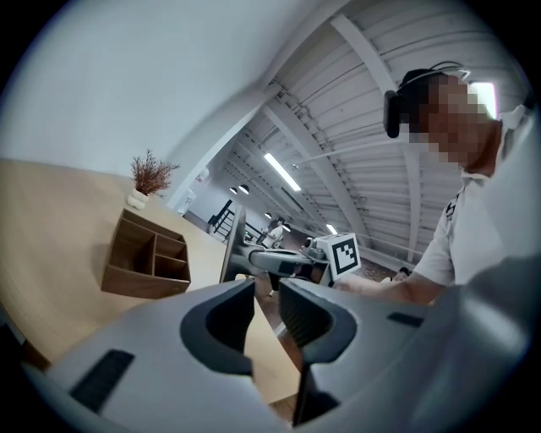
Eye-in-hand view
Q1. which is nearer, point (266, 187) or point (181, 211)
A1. point (181, 211)

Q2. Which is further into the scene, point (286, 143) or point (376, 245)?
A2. point (376, 245)

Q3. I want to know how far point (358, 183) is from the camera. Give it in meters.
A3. about 2.28 m

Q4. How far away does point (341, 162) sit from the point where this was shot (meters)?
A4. about 2.13 m

